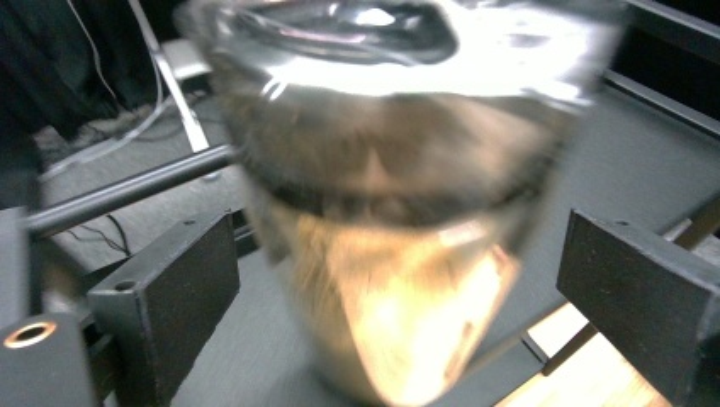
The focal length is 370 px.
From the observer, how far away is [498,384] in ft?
1.287

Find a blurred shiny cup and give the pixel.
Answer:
(399, 211)
